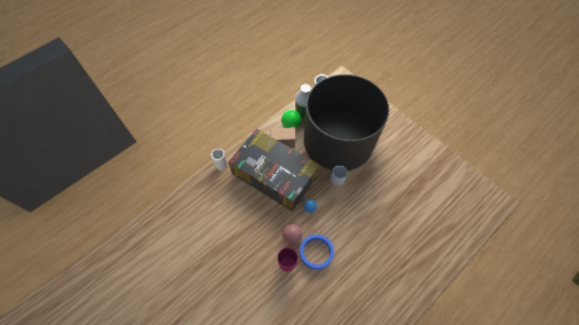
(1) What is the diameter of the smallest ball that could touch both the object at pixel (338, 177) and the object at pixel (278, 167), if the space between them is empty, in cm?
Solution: 4.1 cm
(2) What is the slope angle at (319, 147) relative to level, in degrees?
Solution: 90 deg
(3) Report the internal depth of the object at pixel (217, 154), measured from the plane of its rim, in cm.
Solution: 6.2 cm
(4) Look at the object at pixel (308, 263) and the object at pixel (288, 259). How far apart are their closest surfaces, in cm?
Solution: 1.6 cm
